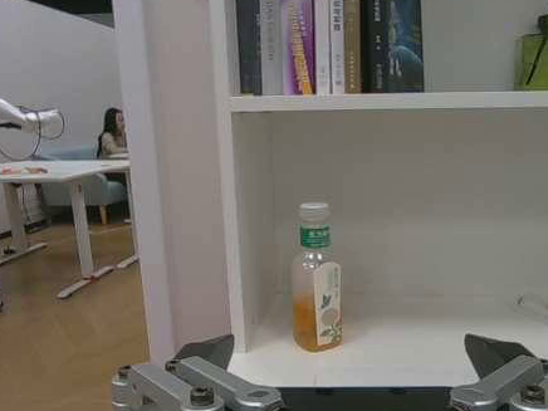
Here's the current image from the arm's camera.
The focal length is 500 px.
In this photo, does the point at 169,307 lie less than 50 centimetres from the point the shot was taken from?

no

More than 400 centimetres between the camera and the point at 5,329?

no

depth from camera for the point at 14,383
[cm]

214.8 centimetres

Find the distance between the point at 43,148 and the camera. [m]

4.581 metres

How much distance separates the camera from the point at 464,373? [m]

0.600 metres

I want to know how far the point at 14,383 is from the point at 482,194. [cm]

210.7 centimetres

